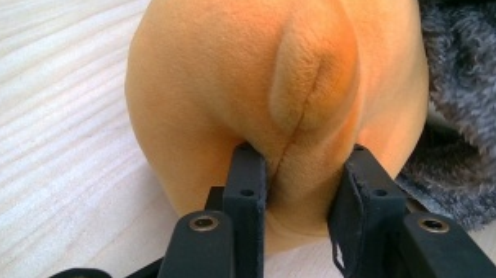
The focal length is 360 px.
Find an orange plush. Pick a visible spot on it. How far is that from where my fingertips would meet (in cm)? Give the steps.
Where the fingertips would meet: pixel (298, 175), depth ~ 11.4 cm
Orange plush: pixel (266, 79), depth ~ 7.9 cm
Ahead = object depth - fingertip depth = 7.9 - 11.4 = -3.5 cm
Right of the fingertips ~ -1.0 cm
Down from the fingertips ~ -2.4 cm
Distance = sqrt(ahead**2 + right**2 + down**2) = sqrt((-3.5)**2 + (-1.0)**2 + (-2.4)**2) = 4.4 cm
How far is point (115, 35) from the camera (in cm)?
20.7
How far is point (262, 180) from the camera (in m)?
0.082
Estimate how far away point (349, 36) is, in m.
0.078
